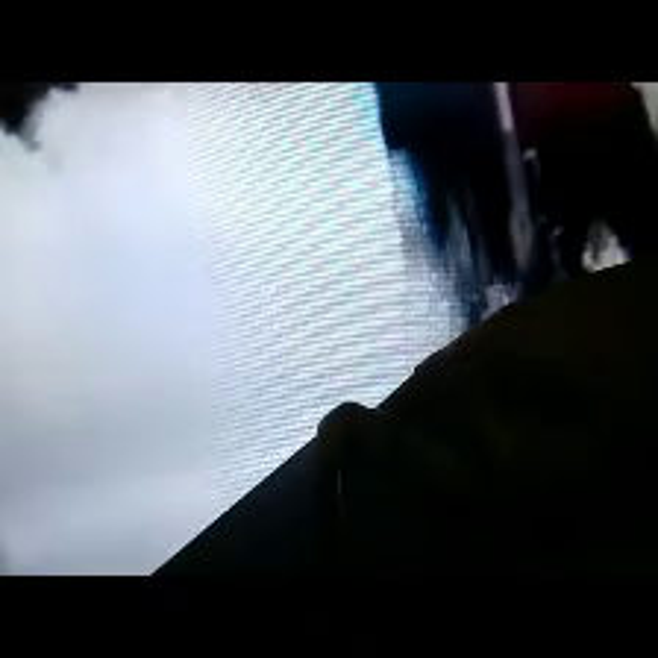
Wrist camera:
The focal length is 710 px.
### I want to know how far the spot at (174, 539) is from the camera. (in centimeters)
18.7

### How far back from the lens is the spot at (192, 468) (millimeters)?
188

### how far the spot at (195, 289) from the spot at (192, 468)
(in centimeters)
4.8

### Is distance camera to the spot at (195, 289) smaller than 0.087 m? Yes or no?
No.

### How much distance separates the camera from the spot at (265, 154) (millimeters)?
187

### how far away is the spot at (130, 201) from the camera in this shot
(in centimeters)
18.6

